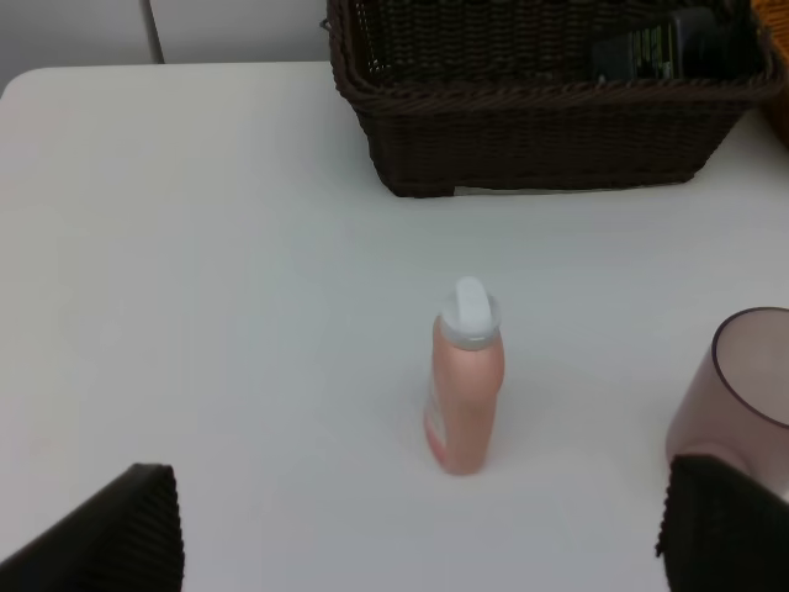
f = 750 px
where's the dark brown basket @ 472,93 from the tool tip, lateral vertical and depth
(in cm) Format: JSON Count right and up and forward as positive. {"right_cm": 4.2, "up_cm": 1.4, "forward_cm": 36.1}
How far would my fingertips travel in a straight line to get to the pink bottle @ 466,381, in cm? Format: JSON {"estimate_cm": 21.9}
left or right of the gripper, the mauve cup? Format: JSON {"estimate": "right"}
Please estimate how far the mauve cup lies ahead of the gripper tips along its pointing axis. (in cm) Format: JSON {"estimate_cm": 18.4}
